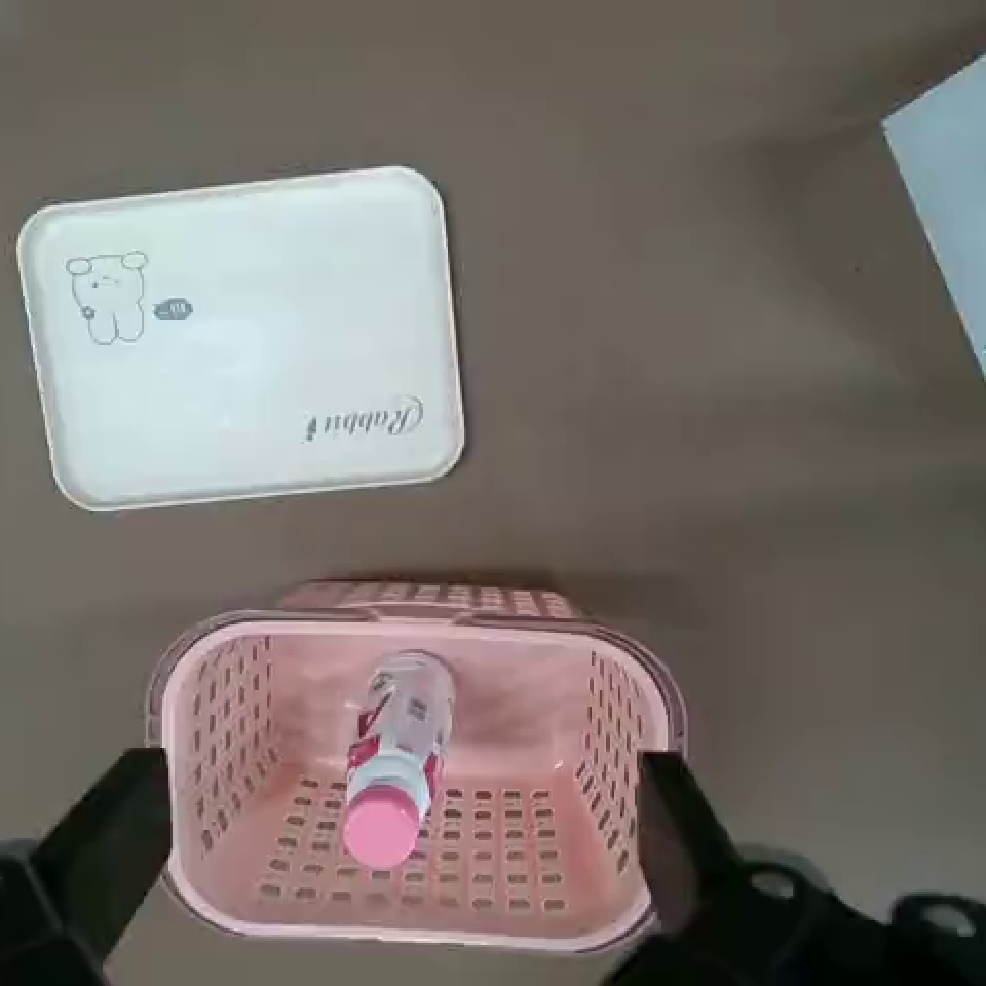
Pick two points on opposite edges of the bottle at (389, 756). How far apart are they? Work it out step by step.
Actual size ≈ 5.2 cm
Edge pixels: (352, 746), (439, 771)
Apparent size = √((439 - 352)² + (771 - 746)²) = 91 px
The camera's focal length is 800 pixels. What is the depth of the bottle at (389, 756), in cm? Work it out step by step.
Distance from the camera = focal length × actual size / apparent size = 800 × 5.2 / 91 = 45.7 cm
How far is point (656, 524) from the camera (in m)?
0.592
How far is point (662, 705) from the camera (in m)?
0.429
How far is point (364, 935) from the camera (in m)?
0.472
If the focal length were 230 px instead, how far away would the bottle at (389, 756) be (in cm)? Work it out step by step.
Distance from the camera = focal length × actual size / apparent size = 230 × 5.2 / 91 = 13.1 cm
